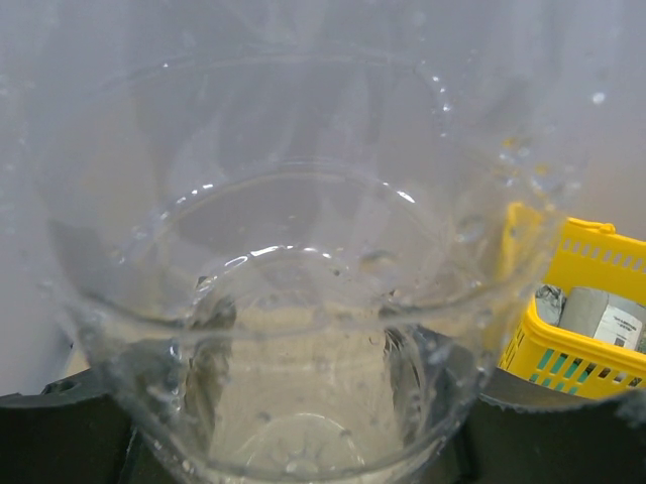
The spot at pixel (x=600, y=252) is how far from the camera?
=> 65.3 cm
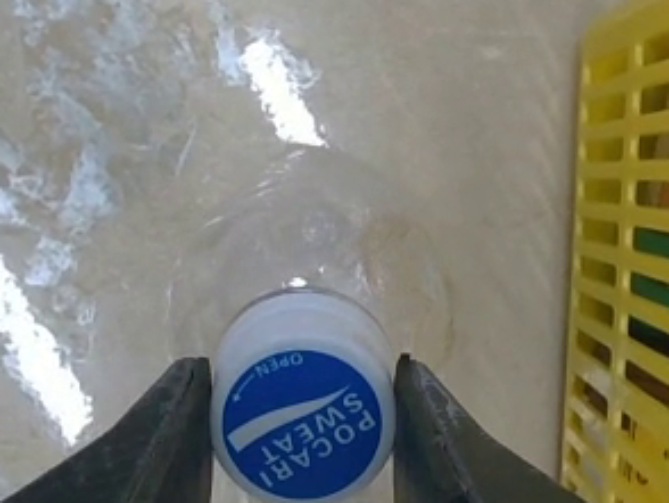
The spot at pixel (x=310, y=456) is how far from the camera?
=> 13.7 cm
